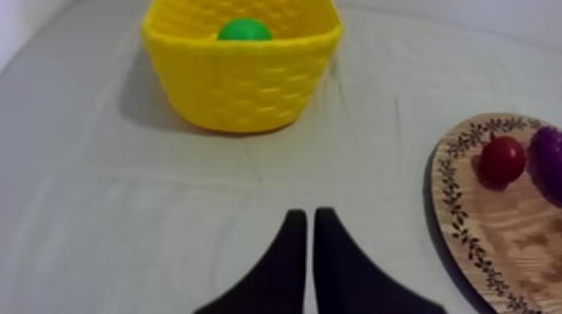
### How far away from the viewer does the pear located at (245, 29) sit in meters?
0.437 metres

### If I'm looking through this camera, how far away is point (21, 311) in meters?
0.259 metres

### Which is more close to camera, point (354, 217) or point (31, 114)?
point (354, 217)

